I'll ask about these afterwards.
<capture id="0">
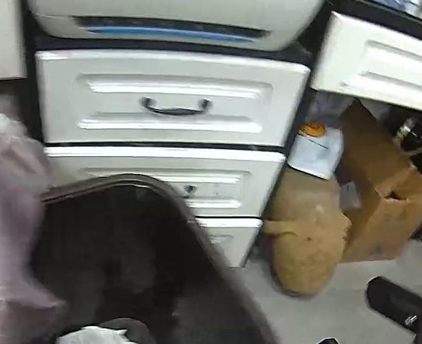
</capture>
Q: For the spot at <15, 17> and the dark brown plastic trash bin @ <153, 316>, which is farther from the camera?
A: dark brown plastic trash bin @ <153, 316>
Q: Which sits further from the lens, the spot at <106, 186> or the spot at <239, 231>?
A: spot at <239, 231>
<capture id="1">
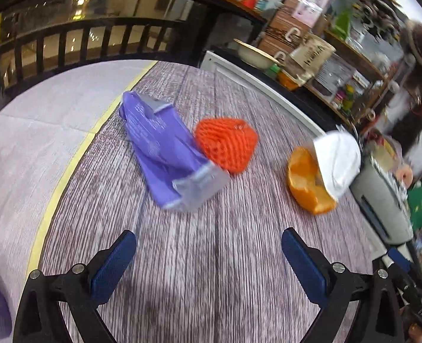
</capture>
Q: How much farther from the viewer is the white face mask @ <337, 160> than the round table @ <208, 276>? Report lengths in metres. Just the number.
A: 0.07
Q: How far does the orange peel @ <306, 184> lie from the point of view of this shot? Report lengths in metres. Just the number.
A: 0.23
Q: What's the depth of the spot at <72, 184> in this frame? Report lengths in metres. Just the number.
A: 0.15
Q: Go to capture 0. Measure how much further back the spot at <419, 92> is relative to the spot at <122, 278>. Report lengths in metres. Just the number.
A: 0.17
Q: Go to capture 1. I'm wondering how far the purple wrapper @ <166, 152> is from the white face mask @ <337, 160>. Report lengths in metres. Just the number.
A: 0.23
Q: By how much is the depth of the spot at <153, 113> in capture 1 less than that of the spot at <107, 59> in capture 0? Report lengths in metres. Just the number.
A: 0.38
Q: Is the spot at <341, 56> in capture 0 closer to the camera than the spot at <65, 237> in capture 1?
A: Nope
